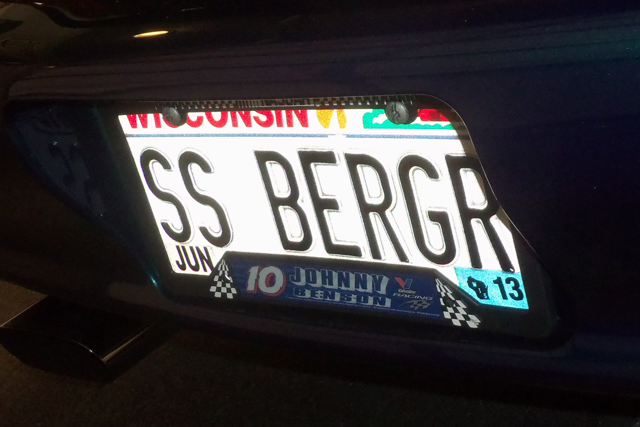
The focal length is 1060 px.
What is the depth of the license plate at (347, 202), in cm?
66.3
